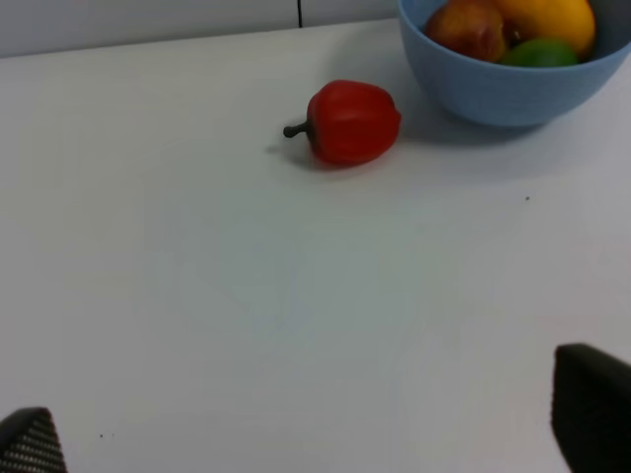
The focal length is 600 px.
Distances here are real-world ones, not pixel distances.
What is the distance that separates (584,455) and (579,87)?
38.3 cm

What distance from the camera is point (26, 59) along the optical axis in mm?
610

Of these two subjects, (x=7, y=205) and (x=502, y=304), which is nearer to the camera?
(x=502, y=304)

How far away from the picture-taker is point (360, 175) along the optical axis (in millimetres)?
505

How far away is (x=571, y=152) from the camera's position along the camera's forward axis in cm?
52.5

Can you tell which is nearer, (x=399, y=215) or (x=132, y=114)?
(x=399, y=215)

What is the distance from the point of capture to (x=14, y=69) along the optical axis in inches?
23.62

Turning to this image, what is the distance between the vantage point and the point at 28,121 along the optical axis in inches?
21.55

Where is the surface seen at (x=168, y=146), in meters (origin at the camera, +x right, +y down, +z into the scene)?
(-0.134, -0.083, 0.527)

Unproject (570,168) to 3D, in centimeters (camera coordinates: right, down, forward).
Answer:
(21.2, -6.1, 51.2)

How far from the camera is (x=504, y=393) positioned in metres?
0.379

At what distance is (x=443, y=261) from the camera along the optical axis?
44.6 centimetres

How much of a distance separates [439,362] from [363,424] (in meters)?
0.067

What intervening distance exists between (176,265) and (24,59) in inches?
12.83

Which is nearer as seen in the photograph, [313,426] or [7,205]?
[313,426]

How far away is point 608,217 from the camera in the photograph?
1.560ft

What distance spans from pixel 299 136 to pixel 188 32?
0.204 meters

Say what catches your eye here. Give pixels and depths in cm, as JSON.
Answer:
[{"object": "red pepper", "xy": [352, 120], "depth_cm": 47.4}]
